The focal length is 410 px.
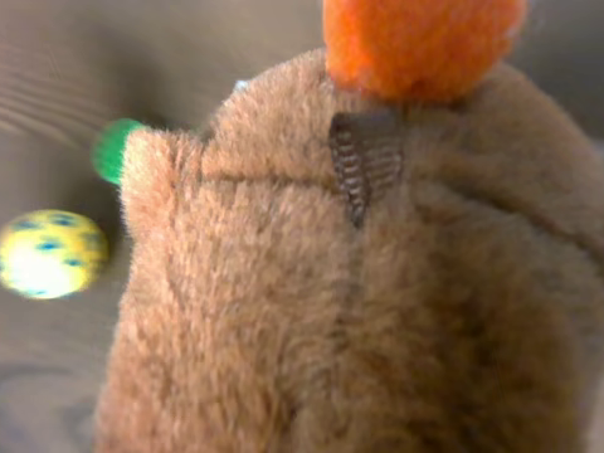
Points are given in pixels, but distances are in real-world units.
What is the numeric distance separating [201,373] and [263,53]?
12.47 inches

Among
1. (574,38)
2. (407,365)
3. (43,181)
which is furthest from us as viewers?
(43,181)

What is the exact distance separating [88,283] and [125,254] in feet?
0.130

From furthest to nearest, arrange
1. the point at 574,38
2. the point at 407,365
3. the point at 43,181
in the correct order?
the point at 43,181, the point at 574,38, the point at 407,365

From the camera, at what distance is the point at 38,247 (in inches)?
11.35

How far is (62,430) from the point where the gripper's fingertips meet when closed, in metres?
0.332

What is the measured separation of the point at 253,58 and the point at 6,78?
246 mm

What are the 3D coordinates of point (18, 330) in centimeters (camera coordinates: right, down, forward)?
(-23.8, 8.7, 35.6)

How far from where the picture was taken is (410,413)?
0.194ft

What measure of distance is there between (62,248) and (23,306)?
0.107m

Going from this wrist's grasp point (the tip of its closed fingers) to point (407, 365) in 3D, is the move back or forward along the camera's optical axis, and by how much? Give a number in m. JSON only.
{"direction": "back", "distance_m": 0.034}

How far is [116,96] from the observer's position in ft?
1.199

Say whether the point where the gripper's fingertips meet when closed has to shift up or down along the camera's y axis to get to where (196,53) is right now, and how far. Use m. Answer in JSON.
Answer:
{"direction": "up", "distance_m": 0.182}

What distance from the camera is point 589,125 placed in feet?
0.872

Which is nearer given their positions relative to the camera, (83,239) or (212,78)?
(83,239)

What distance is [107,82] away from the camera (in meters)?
0.370

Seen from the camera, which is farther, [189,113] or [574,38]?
[189,113]

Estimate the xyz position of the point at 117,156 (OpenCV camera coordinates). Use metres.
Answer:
(-0.141, -0.054, 0.321)

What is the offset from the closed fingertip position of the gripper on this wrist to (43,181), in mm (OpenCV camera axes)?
(-233, -74, 277)

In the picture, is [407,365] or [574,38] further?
[574,38]

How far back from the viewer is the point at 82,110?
0.372 meters

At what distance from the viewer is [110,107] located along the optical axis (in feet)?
1.198

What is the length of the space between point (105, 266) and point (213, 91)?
0.169 meters

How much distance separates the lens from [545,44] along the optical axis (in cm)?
28.0

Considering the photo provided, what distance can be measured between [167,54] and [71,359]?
266 millimetres

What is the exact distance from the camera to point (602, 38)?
10.68 inches

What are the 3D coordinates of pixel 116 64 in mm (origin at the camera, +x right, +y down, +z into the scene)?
(-164, -144, 370)
